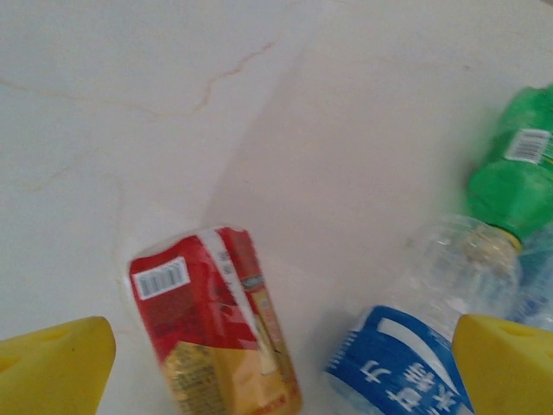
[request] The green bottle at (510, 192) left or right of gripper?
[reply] right
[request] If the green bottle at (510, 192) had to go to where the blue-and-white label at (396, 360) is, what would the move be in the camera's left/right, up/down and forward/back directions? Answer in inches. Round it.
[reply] left 4 inches, down 3 inches and back 3 inches
